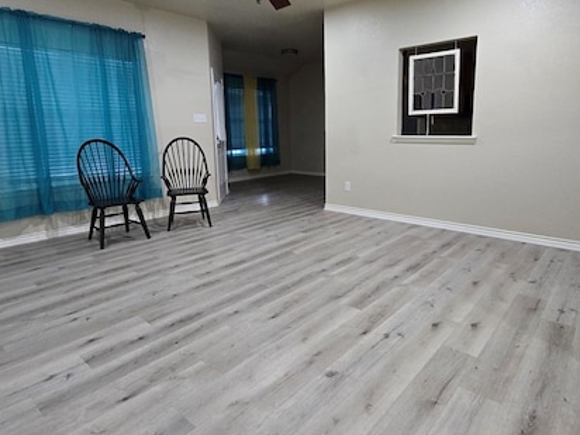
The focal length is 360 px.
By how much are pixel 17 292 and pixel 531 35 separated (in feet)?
14.7

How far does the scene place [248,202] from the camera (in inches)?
217

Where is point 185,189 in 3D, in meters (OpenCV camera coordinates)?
(-1.16, -0.33, 4.06)

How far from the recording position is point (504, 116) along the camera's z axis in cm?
322

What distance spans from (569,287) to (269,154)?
262 inches

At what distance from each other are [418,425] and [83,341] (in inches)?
65.0

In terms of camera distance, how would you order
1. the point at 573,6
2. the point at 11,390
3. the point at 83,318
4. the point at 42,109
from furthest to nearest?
the point at 42,109, the point at 573,6, the point at 83,318, the point at 11,390

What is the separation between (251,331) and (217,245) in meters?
1.57

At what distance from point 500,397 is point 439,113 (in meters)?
2.93

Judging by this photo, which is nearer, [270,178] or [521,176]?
[521,176]

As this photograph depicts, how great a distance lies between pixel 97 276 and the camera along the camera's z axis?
2801 mm

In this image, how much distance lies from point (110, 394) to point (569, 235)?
3.55 meters

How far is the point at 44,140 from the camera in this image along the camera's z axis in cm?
359

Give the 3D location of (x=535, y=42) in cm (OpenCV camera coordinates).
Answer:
(213, -152, 294)

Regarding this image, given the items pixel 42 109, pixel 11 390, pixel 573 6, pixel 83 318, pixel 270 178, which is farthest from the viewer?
pixel 270 178

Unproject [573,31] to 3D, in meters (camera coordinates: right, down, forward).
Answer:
(2.32, -1.52, 2.75)

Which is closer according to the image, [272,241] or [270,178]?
[272,241]

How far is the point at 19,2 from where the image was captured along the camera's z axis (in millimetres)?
3346

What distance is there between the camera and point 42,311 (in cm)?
229

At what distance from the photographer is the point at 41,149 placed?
3.58m

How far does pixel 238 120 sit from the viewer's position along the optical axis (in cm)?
758

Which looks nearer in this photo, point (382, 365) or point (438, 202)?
point (382, 365)

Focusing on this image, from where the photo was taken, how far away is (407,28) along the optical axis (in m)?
3.66
